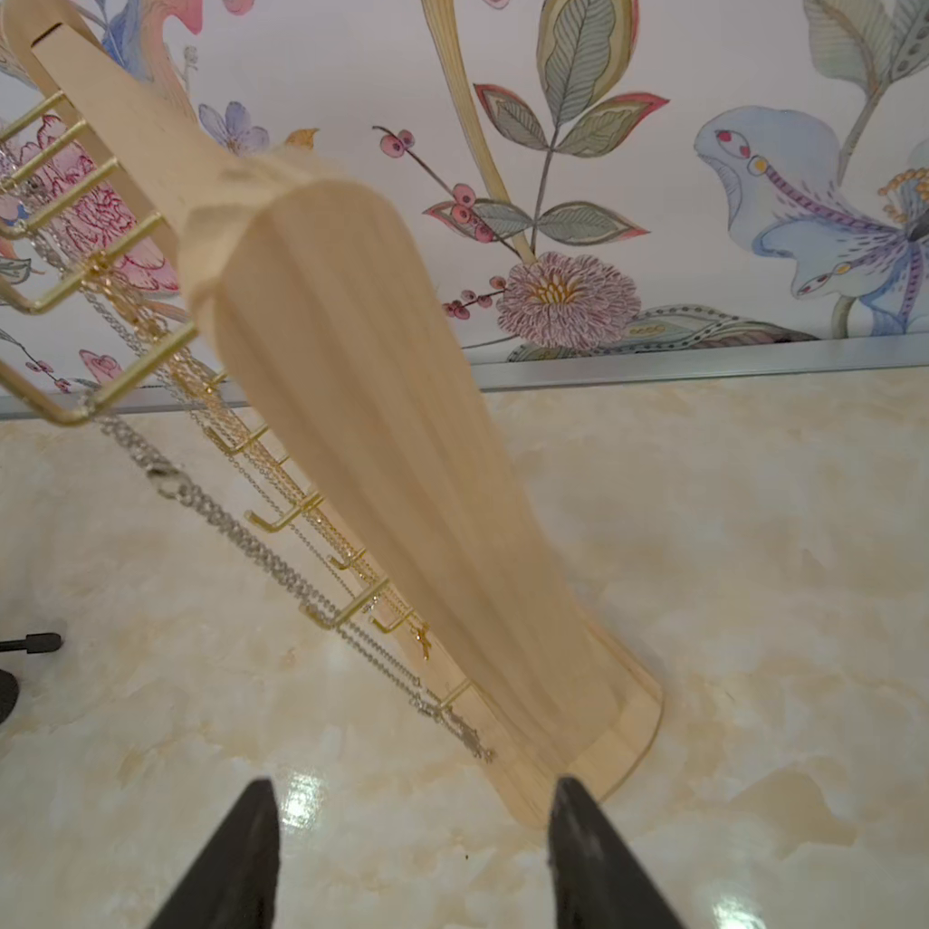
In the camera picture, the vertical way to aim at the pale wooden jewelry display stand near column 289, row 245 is up.
